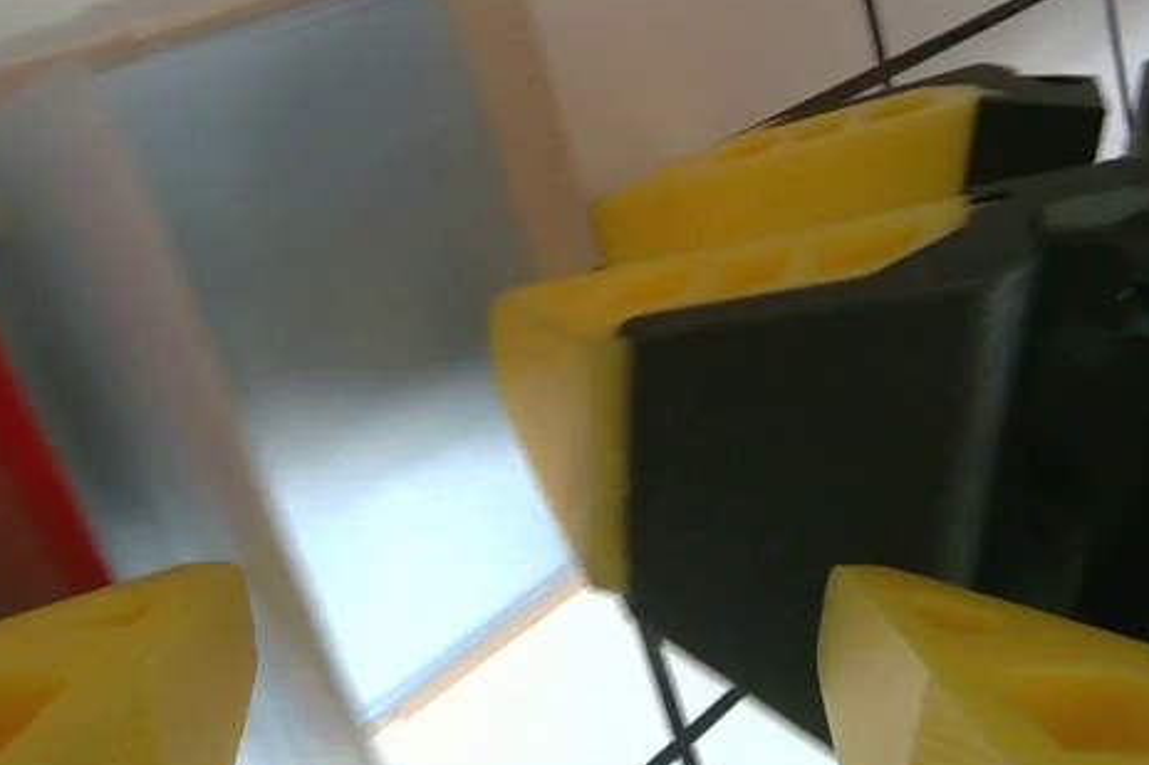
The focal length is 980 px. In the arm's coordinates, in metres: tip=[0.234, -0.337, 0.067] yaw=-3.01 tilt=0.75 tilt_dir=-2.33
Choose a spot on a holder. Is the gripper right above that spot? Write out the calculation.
Holder: at (367, 347)
Spot straight below the gripper: (328, 501)
Offset right in the image ≈ 0.006 m
Offset up in the image ≈ 0.020 m
Image right, in the arm's axes = (cos(yaw), sin(yaw)) = (cos(-3.01), sin(-3.01)) = (-0.991, -0.131)
Image up, in the arm's axes = (-sin(yaw), cos(yaw)) = (0.131, -0.991)
Move = offset right × image right + offset up × image up = 0.006 × (-0.991, -0.131) + 0.020 × (0.131, -0.991) = (-0.003, -0.021) m
Target = tip + move = (0.234, -0.337) + (-0.003, -0.021) = (0.231, -0.358) m
Length of the move = √((-0.003)² + (-0.021)²) = 0.021 m
Lined up (within 0.02 m)? 0.021 ≥ 0.02, so no
